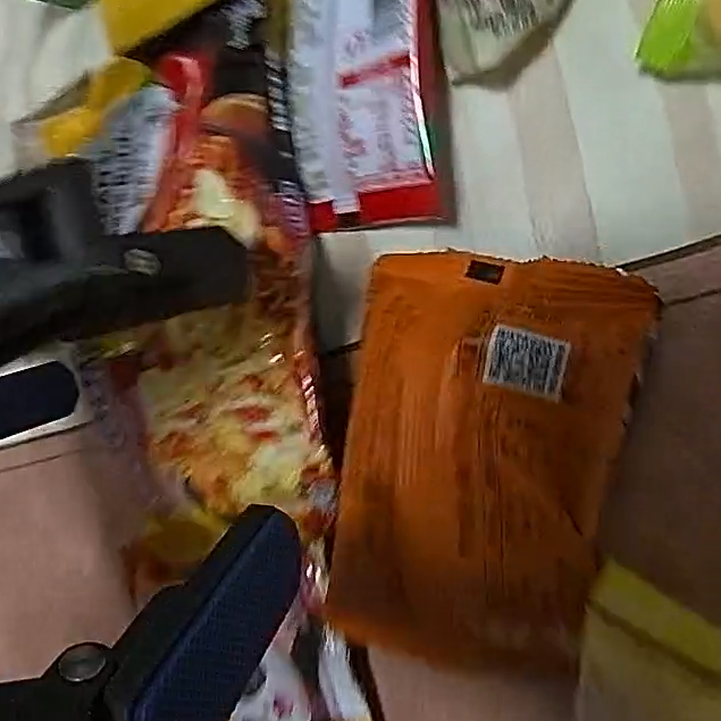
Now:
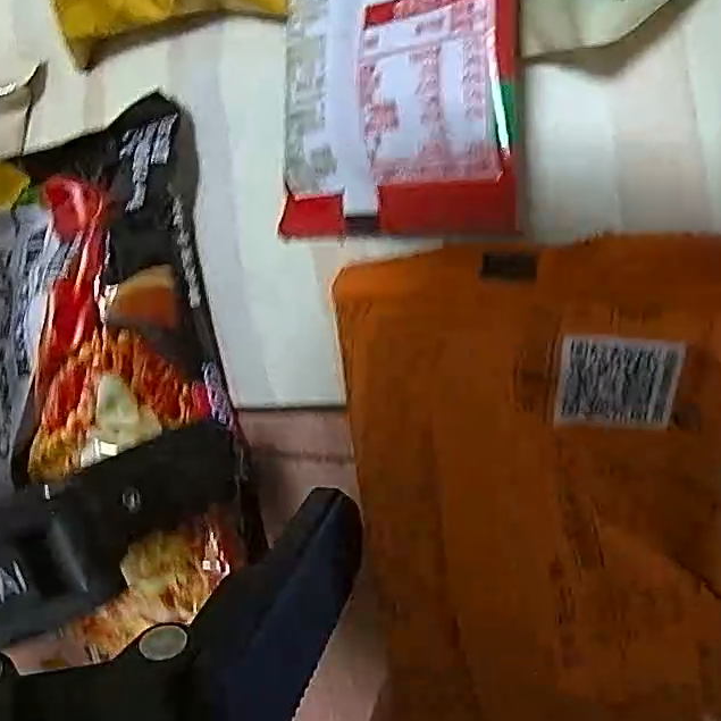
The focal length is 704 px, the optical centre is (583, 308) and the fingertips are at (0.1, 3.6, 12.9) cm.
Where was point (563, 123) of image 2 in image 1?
[478, 126]
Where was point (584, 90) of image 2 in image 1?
[490, 99]
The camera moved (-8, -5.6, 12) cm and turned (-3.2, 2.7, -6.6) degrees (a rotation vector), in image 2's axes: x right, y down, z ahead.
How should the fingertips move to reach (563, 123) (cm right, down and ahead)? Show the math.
Same point in image 1: (478, 126)
Lens distortion: too large to triangulate
Estimated depth ≈ 11.7 cm
Right of the camera = (x − centre x) × depth ÷ focal length = (563 − 583) × 11.7 ÷ 704 = -0.3 cm
Down from the camera = (y − centre y) × depth ÷ focal length = (123 − 308) × 11.7 ÷ 704 = -3.1 cm
Offset = (right, down, depth) − fingertips = (-0.3, -3.1, 11.7) − (0.1, 3.6, 12.9) = (-0.4, -6.7, -1.2) cm
Between the fingers? no
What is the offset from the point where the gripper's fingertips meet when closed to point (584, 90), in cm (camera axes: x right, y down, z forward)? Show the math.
Same point in image 1: (490, 99)
Lens distortion: too large to triangulate
Estimated depth ≈ 11.6 cm
Right of the camera = (x − centre x) × depth ÷ focal length = (584 − 583) × 11.6 ÷ 704 = 0.0 cm
Down from the camera = (y − centre y) × depth ÷ focal length = (90 − 308) × 11.6 ÷ 704 = -3.6 cm
Offset = (right, down, depth) − fingertips = (0.0, -3.6, 11.6) − (0.1, 3.6, 12.9) = (-0.1, -7.2, -1.3) cm
Between the fingers? no
